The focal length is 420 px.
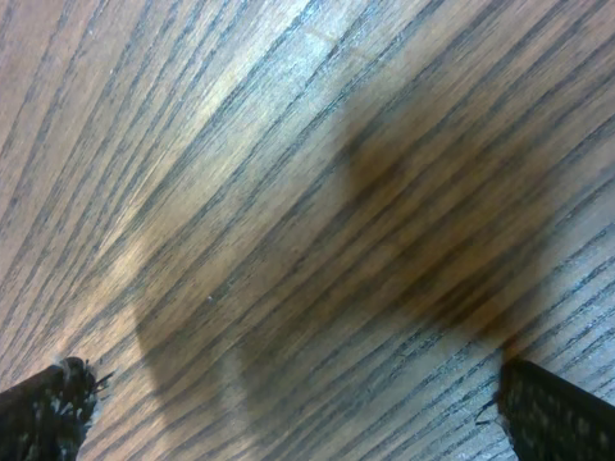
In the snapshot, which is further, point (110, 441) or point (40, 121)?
point (110, 441)

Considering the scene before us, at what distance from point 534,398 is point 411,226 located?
43 millimetres

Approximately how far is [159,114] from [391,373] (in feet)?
0.277

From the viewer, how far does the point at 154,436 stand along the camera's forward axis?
0.127 metres

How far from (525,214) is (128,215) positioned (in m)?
0.094

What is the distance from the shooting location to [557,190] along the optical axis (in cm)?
8.4

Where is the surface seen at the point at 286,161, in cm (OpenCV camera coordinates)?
(-0.5, -1.6, 9.5)

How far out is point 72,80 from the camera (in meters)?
0.100

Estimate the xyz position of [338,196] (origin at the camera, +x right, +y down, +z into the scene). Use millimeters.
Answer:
(7, -8, 94)

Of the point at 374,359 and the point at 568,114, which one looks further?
the point at 374,359

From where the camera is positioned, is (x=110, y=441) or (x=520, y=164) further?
(x=110, y=441)

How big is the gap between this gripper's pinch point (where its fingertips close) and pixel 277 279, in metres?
0.025

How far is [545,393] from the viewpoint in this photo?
80 mm

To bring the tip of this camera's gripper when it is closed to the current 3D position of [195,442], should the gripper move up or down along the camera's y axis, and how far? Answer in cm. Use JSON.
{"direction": "down", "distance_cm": 2.9}

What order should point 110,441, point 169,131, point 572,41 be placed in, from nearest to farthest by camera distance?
point 572,41, point 169,131, point 110,441

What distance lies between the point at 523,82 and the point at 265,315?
7.8 cm

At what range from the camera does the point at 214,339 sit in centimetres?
11.2

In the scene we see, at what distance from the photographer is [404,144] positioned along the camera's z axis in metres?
0.088

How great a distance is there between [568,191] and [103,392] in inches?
5.35

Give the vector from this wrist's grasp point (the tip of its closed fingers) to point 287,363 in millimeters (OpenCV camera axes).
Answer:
(-4, 0, 14)

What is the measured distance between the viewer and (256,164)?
9.6 cm

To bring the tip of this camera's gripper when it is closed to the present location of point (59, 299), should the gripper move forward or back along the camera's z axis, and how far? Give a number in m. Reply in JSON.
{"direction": "forward", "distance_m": 0.025}

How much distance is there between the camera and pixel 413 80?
0.084 m

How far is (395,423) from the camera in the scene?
0.107 metres

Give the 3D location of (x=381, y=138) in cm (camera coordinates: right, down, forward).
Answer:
(1.6, -2.0, 8.9)

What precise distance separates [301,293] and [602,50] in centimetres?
7.9

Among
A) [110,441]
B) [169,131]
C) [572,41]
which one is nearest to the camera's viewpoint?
[572,41]
